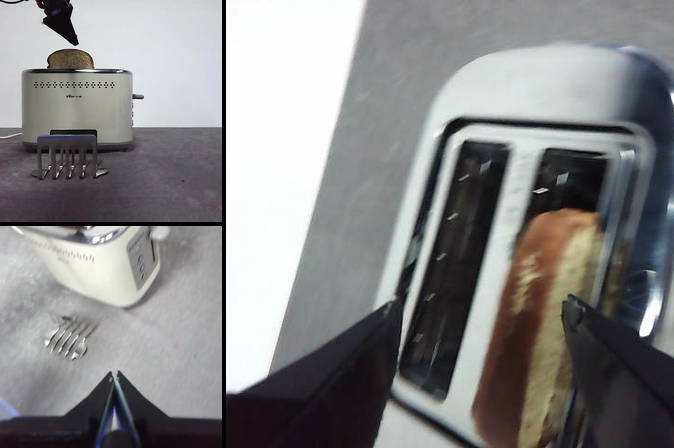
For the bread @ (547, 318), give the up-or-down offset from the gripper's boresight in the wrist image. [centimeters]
Target offset 1.2 centimeters down.
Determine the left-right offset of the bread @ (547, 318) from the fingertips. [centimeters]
Around 2.3 centimeters right.
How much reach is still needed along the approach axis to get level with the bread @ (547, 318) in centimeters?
Around 1.4 centimeters forward.
